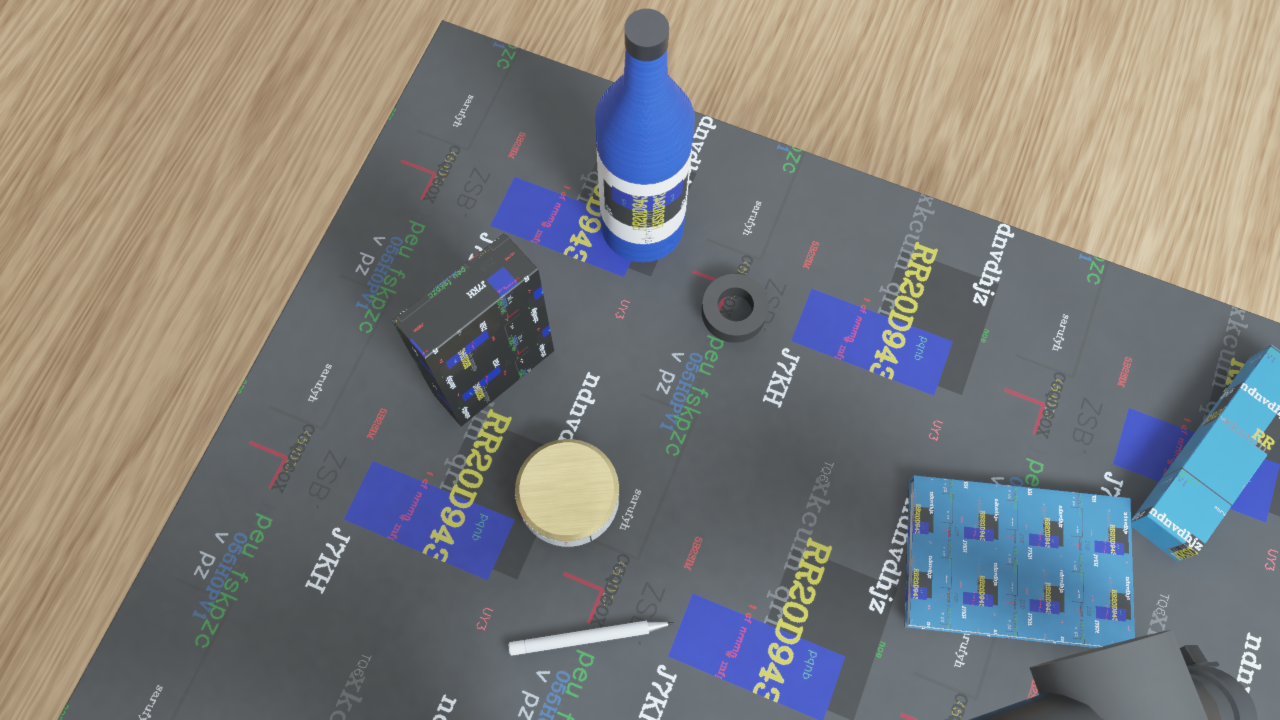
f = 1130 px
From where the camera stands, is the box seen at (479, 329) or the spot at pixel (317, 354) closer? The nearer one is the box seen at (479, 329).
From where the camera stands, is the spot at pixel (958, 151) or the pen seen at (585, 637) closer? The nearer one is the pen seen at (585, 637).
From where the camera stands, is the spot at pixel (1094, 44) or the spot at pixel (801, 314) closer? The nearer one is the spot at pixel (801, 314).
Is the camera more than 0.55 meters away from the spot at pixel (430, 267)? yes
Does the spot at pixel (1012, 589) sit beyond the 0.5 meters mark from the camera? yes
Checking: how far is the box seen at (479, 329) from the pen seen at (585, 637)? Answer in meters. Best guess: 0.267 meters.
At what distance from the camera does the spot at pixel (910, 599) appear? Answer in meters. Looks like 0.914 meters.
